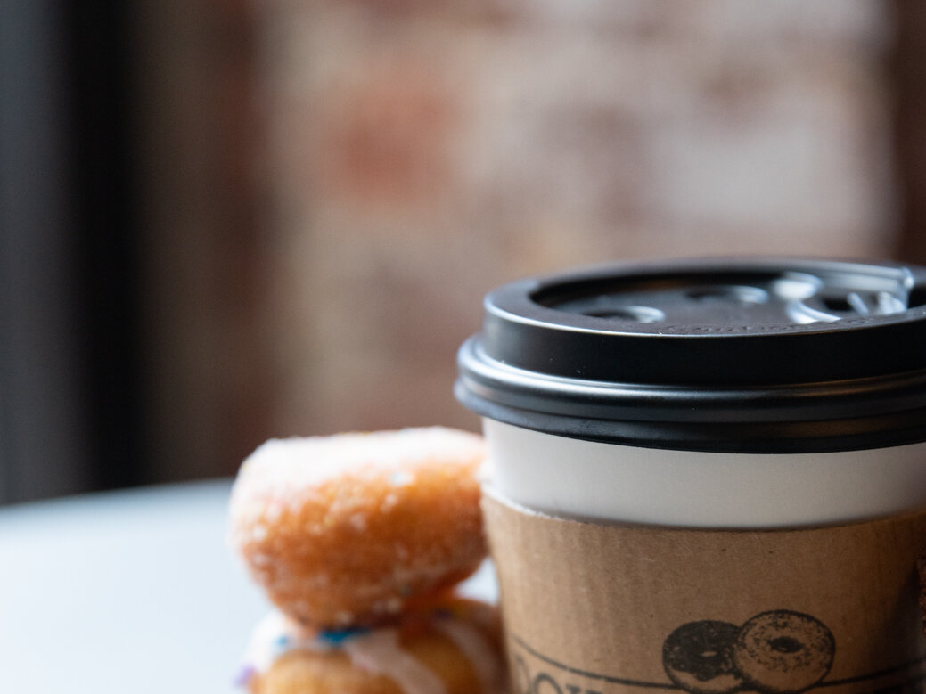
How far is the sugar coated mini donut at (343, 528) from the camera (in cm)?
50.1
